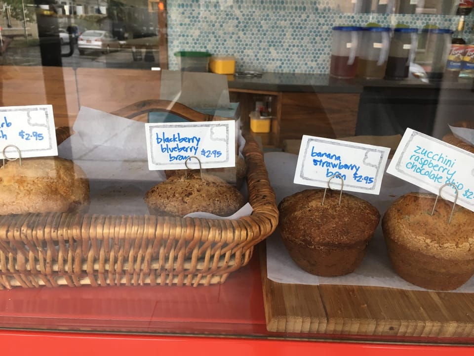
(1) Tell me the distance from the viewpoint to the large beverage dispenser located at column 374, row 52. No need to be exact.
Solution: ~260 cm
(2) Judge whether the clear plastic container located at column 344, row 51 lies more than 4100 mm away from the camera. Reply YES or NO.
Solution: NO
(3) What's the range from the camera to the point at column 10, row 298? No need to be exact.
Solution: ~130 cm
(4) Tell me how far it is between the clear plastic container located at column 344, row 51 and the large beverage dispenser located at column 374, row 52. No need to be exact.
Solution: ~14 cm
